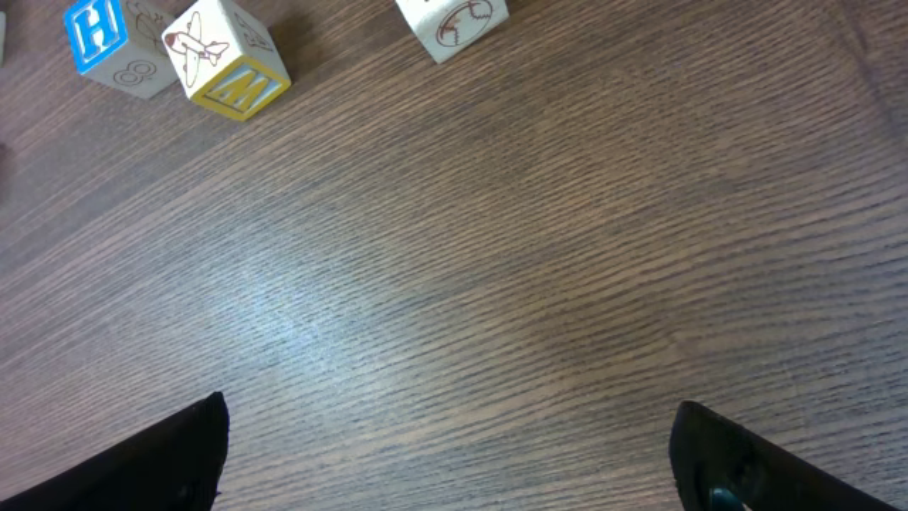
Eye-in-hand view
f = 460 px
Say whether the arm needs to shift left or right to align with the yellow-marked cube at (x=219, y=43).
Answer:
left
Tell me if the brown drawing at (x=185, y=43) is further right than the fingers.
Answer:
no
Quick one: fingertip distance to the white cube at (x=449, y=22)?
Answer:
12.7 centimeters
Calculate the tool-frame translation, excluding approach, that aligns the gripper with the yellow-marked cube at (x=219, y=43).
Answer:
8.7 centimeters left, 7.2 centimeters up
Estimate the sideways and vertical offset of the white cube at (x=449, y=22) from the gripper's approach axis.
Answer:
0.1 centimeters left, 7.8 centimeters up
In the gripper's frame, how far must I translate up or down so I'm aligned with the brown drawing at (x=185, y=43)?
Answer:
7.2 centimeters up
